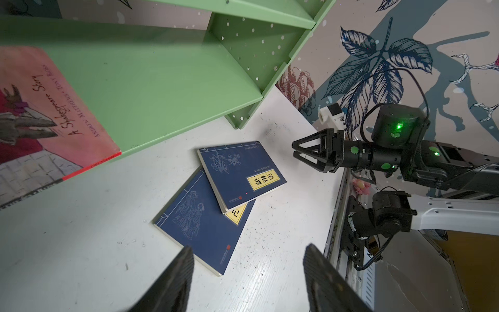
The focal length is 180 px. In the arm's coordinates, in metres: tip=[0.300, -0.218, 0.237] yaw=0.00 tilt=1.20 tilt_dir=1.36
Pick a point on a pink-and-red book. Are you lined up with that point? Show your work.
Pink-and-red book: at (40, 108)
Spot straight below the gripper: (172, 283)
Gap right in the picture ≈ -0.167 m
Gap up in the picture ≈ 0.107 m
Picture right, in the arm's axes = (cos(yaw), sin(yaw)) = (cos(0.00), sin(0.00)) = (1.000, 0.000)
Picture up, in the arm's axes = (-sin(yaw), cos(yaw)) = (0.000, 1.000)
Move = gap right * picture right + gap up * picture up = -0.167 * (1.000, 0.000) + 0.107 * (0.000, 1.000) = (-0.167, 0.107) m
New position = tip + move = (0.300, -0.218) + (-0.167, 0.107) = (0.133, -0.111) m
Distance to move = sqrt((-0.167)^2 + 0.107^2) = 0.198 m
Lined up (within 0.02 m)? 0.198 >= 0.02, so no
